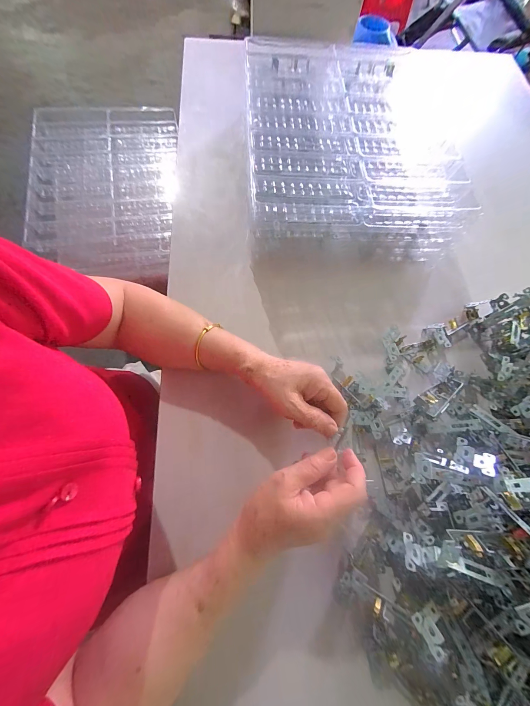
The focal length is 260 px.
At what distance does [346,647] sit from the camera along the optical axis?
0.971 ft

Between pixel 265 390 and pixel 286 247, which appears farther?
pixel 286 247

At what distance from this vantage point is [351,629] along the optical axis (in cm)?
30.1

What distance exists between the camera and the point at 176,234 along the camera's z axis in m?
0.47

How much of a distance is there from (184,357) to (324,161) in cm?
39.3

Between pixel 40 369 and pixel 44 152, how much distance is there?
29.23 inches

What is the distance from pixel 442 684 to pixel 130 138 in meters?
1.14

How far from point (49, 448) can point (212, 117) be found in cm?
73.4

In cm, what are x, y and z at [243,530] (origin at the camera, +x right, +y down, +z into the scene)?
(-2.1, 17.5, 25.9)

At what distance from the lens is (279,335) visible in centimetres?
41.9

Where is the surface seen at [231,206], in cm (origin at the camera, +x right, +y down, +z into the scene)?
(-6.4, -28.1, 50.5)

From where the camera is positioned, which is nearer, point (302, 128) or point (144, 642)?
point (144, 642)

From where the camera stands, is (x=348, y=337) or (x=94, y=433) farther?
(x=348, y=337)

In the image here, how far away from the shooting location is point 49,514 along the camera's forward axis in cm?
18.6

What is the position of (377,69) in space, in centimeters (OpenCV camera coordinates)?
(22.3, -56.0, 51.9)

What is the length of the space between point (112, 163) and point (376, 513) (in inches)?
35.43

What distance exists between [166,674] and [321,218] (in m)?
0.56

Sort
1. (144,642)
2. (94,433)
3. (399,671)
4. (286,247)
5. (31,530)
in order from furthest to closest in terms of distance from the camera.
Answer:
(286,247), (399,671), (144,642), (94,433), (31,530)

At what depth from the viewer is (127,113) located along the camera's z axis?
69.6 cm

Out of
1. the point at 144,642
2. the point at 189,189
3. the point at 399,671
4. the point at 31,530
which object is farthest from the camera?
the point at 189,189

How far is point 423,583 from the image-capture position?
0.958ft

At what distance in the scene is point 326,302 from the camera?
440mm

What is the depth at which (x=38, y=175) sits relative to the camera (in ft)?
2.00
